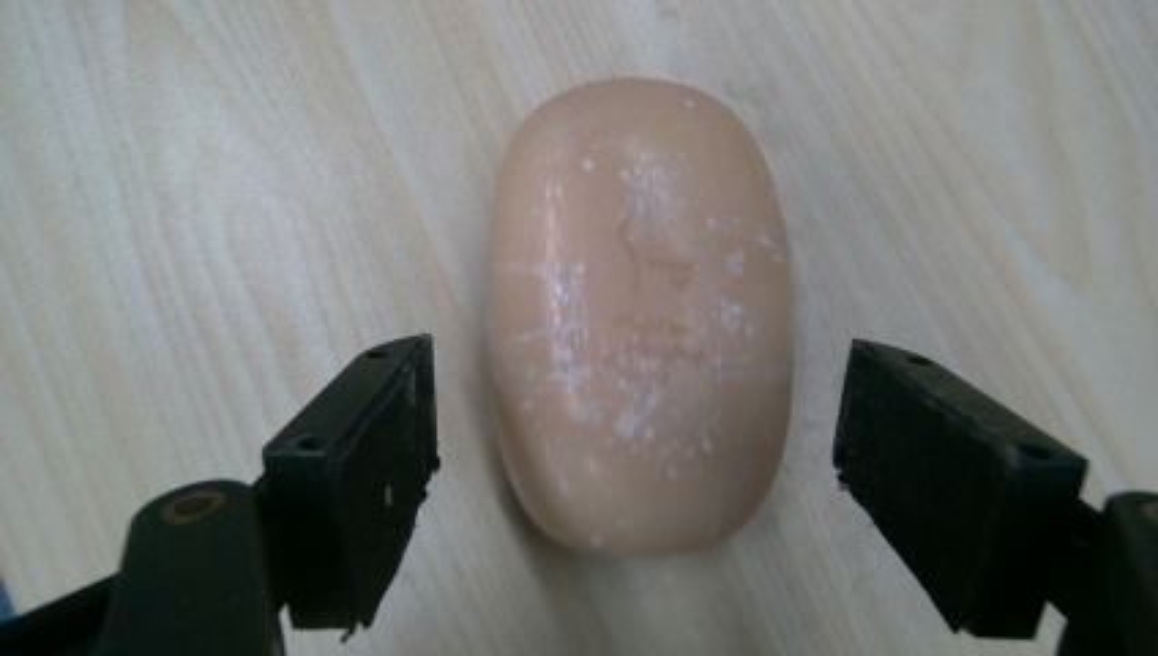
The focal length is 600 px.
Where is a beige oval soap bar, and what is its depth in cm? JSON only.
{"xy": [640, 293], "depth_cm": 10.6}
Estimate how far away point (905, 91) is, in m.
0.137
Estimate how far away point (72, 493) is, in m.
0.123
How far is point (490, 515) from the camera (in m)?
0.128
